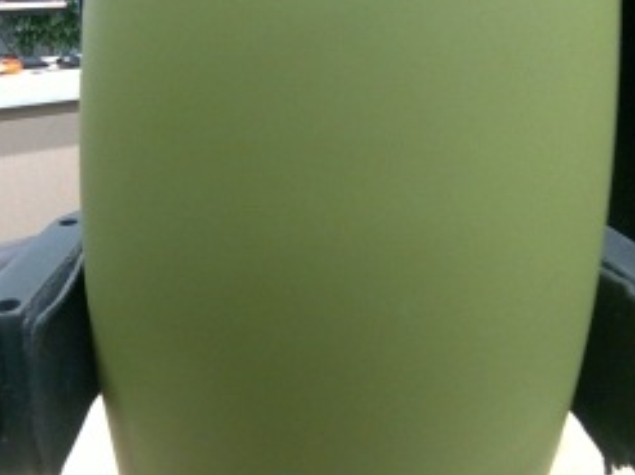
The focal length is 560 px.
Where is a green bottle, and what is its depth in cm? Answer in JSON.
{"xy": [345, 206], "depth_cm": 5.4}
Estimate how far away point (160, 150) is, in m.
0.058
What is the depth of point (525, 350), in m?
0.063
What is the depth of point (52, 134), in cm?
141.9
